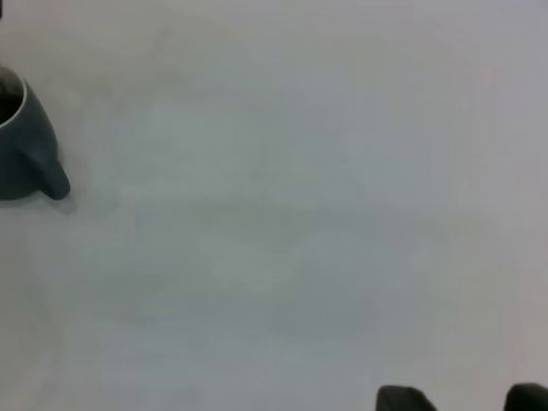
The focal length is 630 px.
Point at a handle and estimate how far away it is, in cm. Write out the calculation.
Pixel: (44, 169)
Endpoints: (33, 144), (59, 198)
Apparent size = √((59 - 33)² + (198 - 144)²) = 60 px
Physical size ≈ 5.5 cm
Distance = focal length · physical size / apparent size = 630 · 5.5 / 60 = 57.8 cm
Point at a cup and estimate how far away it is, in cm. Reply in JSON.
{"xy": [5, 162], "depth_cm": 53.9}
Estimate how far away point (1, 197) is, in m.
0.577
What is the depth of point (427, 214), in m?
0.581
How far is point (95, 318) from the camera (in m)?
0.525
